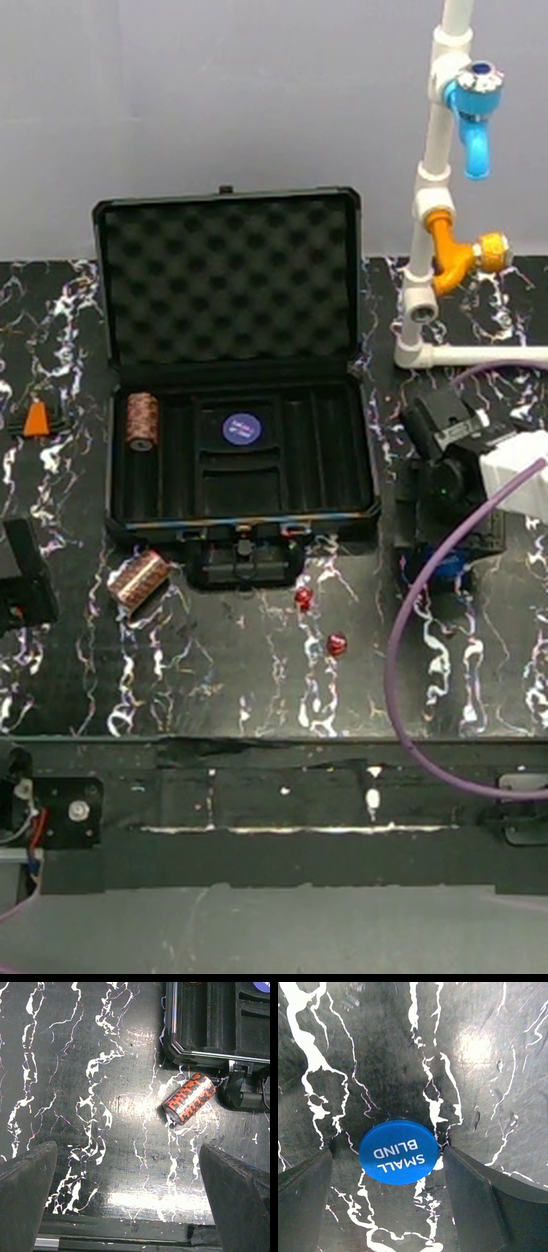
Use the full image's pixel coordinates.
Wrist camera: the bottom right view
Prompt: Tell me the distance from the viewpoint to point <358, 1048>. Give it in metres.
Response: 0.116 metres

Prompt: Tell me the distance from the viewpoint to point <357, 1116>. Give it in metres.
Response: 0.136 metres

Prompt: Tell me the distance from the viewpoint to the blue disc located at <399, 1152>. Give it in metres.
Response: 0.144 metres

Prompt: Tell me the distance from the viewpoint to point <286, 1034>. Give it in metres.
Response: 0.109 metres

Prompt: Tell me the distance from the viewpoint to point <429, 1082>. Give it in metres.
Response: 0.129 metres

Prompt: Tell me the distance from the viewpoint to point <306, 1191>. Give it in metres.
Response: 0.097 metres

